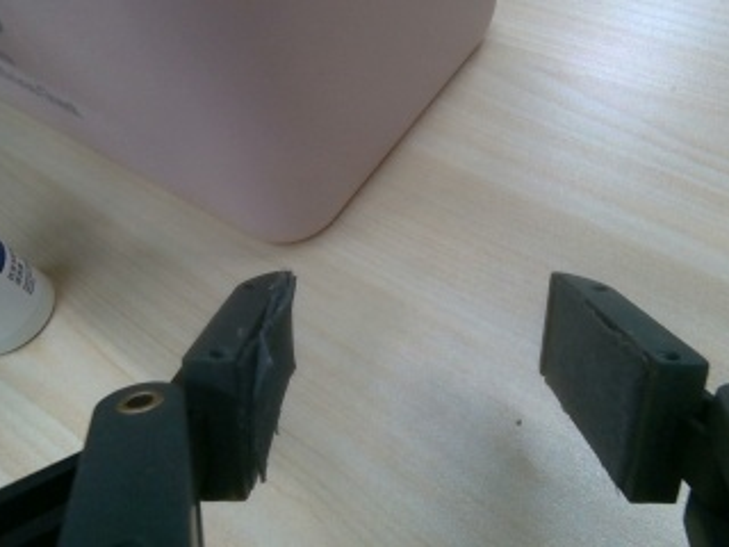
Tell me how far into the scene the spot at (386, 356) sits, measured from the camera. 0.144 meters
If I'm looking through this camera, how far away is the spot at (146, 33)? 0.103 meters
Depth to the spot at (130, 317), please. 0.158 meters
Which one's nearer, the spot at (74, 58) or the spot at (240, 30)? The spot at (240, 30)
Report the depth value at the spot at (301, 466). 0.131 meters
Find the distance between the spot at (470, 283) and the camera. 0.153 meters
